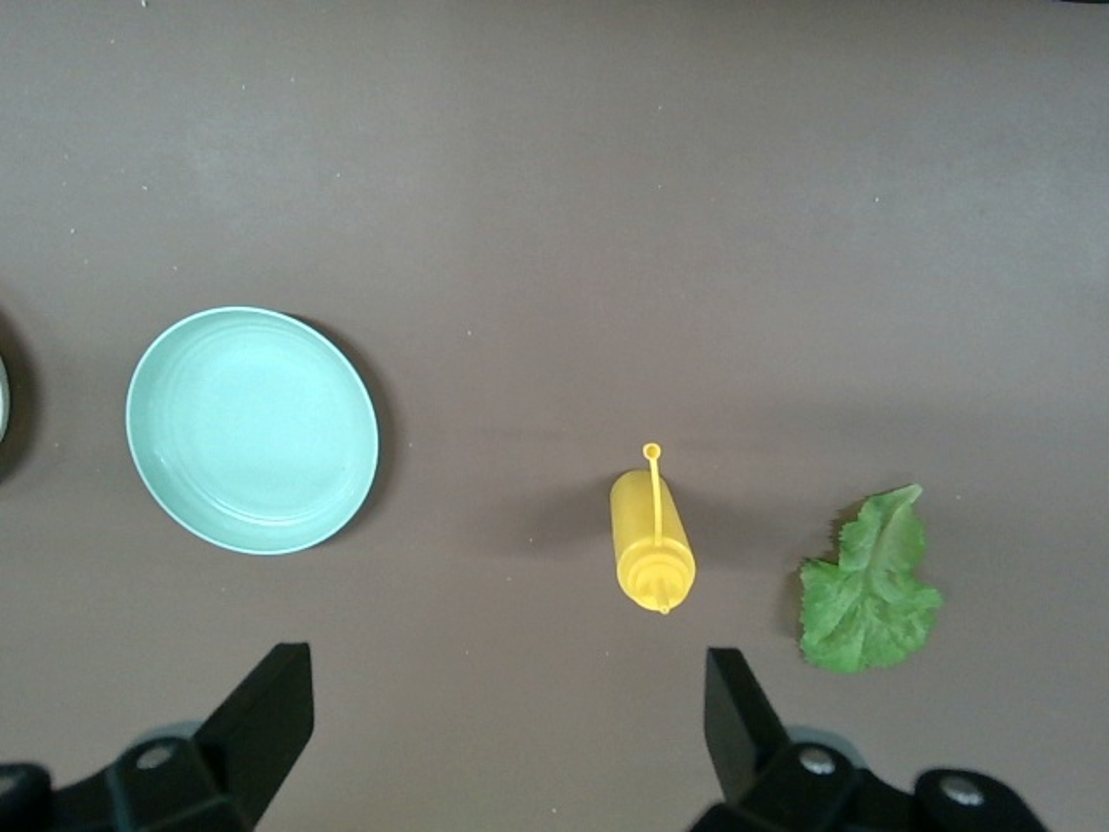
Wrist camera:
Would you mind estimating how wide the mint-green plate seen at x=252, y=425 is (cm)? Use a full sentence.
The breadth of the mint-green plate seen at x=252, y=425 is about 19.7 cm.
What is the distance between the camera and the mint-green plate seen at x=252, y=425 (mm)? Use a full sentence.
The camera is separated from the mint-green plate seen at x=252, y=425 by 536 mm.
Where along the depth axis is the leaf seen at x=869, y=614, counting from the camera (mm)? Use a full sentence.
The distance from the camera to the leaf seen at x=869, y=614 is 550 mm.
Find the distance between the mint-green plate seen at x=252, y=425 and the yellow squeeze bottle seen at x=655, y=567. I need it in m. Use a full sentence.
The estimated distance from the yellow squeeze bottle seen at x=655, y=567 to the mint-green plate seen at x=252, y=425 is 0.345 m.
